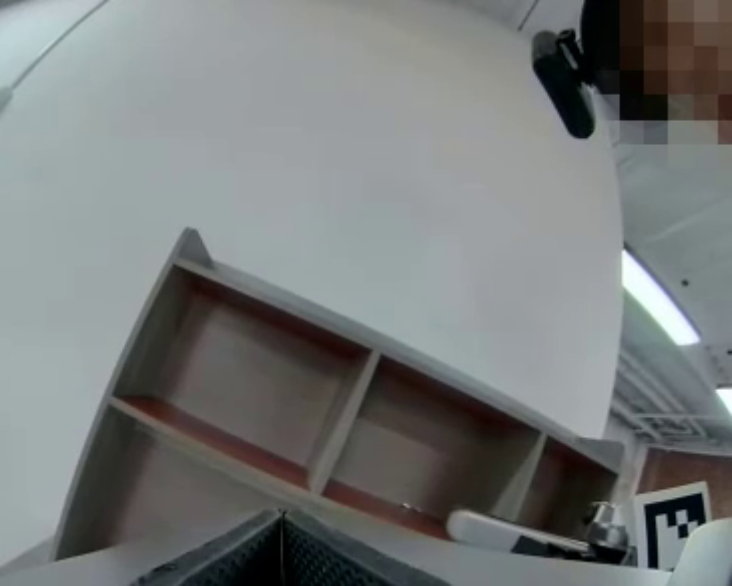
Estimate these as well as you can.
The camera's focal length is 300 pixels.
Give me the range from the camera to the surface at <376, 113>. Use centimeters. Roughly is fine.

74

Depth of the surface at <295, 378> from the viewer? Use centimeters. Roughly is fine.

49

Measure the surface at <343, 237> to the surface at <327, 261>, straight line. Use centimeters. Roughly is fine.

6

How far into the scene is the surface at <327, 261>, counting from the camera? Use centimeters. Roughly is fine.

58

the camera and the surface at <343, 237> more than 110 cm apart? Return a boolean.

false

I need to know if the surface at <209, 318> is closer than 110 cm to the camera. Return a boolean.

true

